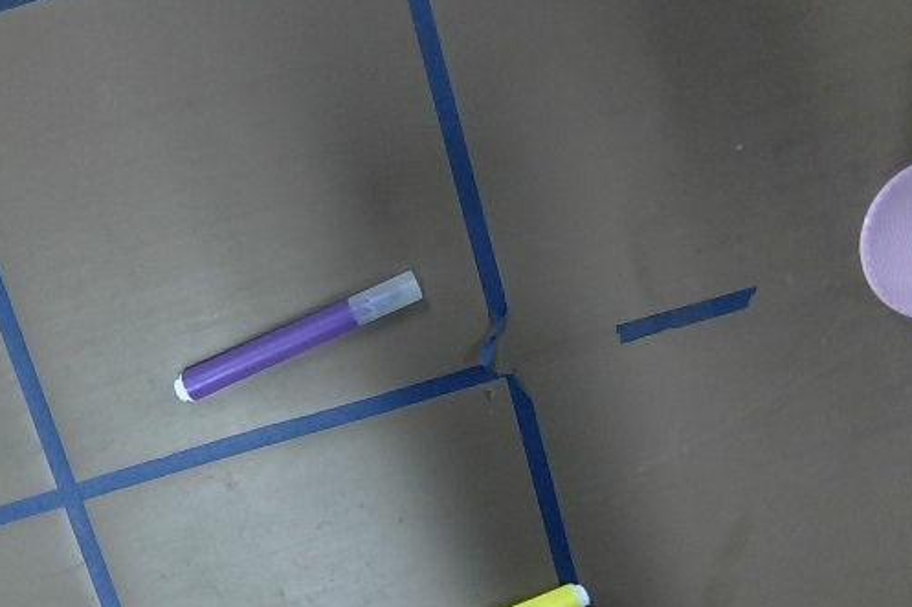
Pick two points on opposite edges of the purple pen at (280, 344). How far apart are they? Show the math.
Actual size ≈ 13.3 cm
Edge pixels: (175, 392), (418, 283)
Size in pixels = √((418 - 175)² + (392 - 283)²) = 266 px
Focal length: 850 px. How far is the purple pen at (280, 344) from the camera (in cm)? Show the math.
Distance = focal length × actual size / size in pixels = 850 × 13.3 / 266 = 42.5 cm
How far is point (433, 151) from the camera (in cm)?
41.9
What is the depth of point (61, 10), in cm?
40.3
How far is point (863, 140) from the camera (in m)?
0.42
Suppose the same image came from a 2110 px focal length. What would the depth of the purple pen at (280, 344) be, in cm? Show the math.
Distance = focal length × actual size / size in pixels = 2110 × 13.3 / 266 = 105.5 cm
